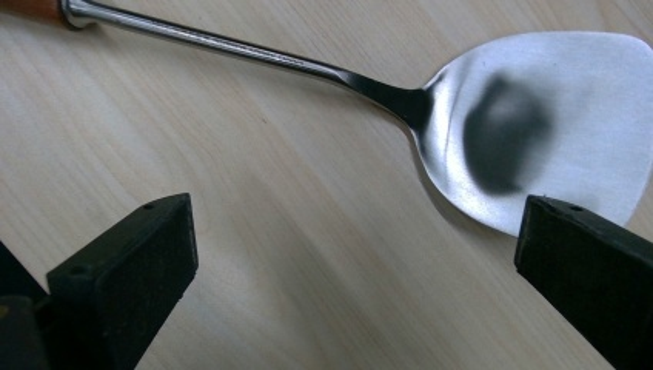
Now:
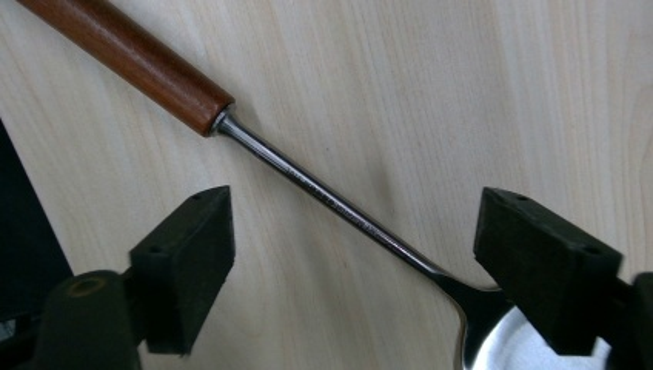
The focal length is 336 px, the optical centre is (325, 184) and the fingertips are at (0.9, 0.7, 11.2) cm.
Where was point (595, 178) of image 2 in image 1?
out of view
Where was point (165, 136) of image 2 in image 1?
[43, 61]
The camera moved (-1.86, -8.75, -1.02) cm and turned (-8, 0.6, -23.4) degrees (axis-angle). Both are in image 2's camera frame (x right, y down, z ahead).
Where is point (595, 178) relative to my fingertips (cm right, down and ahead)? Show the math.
Match in image 1: out of view, so can't triangulate
Depth ~ 14.3 cm
Right of the camera = (x - centre x) * depth / focal length = (595 - 325) * 14.3 / 336 = 11.5 cm
Down from the camera = (y - centre y) * depth / focal length = (178 - 184) * 14.3 / 336 = -0.3 cm
Offset = (right, down, depth) - fingertips = (11.5, -0.3, 14.3) - (0.9, 0.7, 11.2) = (10.6, -1.0, 3.1) cm
If I closed now, would that point be between the fingertips? no
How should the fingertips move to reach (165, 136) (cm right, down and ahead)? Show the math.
Match in image 1: (43, 61)
Lens distortion: small
Corrected for the turn = (43, 61) rotated by (8, -0.6, 23.4) degrees = (101, -112)
Disparity in y = -112 - 136 = -248 px
Pixels from centre = -112 - 184 = -296 px
Depth = (focal length * move down - pixels from centre * move ahead) / disparity = (336 * (-8.75) - (-296) * (-1.02)) / (-248) = (-2940 - 301.92) / (-248) = -3241.92 / (-248) = 13.1 cm
Right of the camera = (x - centre x) * depth / focal length = (165 - 325) * 13.1 / 336 = -6.2 cm
Down from the camera = (y - centre y) * depth / focal length = (136 - 184) * 13.1 / 336 = -1.9 cm
Offset = (right, down, depth) - fingertips = (-6.2, -1.9, 13.1) - (0.9, 0.7, 11.2) = (-7.1, -2.6, 1.9) cm
If I closed now, would that point be between the fingertips? no
